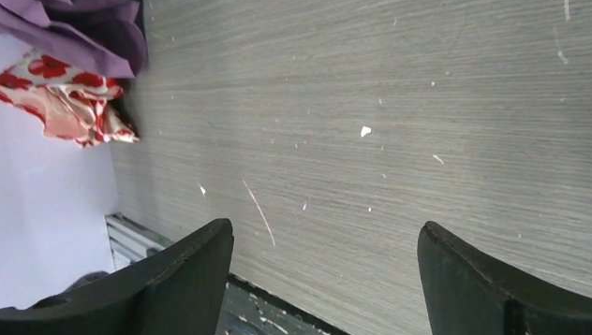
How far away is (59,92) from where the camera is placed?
623 mm

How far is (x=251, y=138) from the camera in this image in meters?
0.427

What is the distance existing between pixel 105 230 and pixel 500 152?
82.1 centimetres

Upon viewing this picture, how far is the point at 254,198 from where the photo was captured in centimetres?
44.5

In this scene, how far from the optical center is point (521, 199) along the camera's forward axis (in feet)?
0.759

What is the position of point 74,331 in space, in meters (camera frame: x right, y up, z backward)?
(-0.032, -0.024, -0.060)

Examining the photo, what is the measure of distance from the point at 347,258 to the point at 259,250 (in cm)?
13.6

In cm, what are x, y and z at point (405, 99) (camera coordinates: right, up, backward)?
(7.7, 4.8, -28.0)

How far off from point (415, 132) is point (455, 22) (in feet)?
0.246

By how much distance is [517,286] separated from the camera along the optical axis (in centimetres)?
7.8

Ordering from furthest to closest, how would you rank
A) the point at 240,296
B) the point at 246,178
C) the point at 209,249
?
the point at 240,296, the point at 246,178, the point at 209,249

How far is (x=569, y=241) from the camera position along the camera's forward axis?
215mm

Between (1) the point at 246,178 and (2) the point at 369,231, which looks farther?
(1) the point at 246,178

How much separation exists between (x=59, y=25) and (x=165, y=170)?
8.60 inches

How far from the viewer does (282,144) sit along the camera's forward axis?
392 mm

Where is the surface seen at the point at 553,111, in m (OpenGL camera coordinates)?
(0.141, 0.031, -0.211)

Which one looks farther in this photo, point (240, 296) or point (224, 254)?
point (240, 296)

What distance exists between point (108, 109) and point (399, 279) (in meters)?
0.527

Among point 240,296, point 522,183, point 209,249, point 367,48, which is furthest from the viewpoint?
point 240,296

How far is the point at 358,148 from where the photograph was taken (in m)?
0.320

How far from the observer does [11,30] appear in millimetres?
547

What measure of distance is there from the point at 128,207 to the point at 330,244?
0.503 meters
